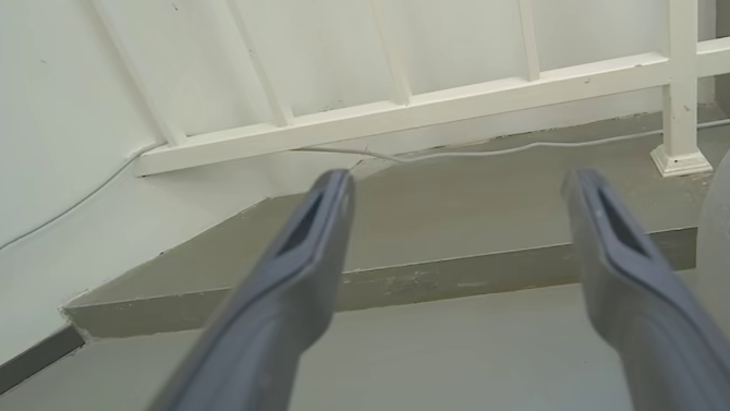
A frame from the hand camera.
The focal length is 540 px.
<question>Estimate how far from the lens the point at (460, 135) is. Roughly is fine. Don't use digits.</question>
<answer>Ninety-eight centimetres.</answer>
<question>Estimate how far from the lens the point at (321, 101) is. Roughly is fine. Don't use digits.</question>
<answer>One hundred two centimetres.</answer>
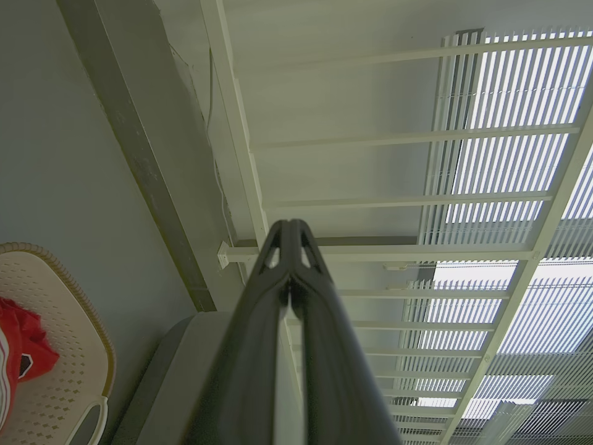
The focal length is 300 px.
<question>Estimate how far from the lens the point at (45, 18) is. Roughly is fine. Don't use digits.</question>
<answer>Forty-five centimetres.</answer>
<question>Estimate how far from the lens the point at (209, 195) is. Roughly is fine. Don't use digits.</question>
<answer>Ninety-three centimetres.</answer>
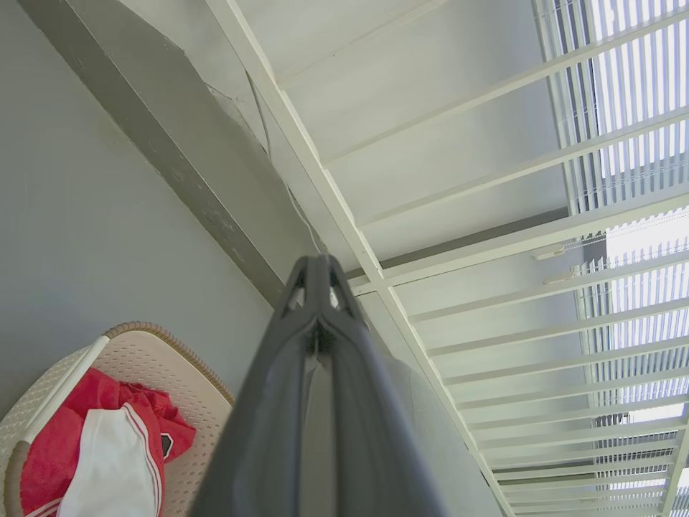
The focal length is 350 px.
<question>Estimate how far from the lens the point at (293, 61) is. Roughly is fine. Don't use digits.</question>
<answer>Eighty-one centimetres.</answer>
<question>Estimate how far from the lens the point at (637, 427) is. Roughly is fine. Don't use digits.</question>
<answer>One hundred thirty-six centimetres.</answer>
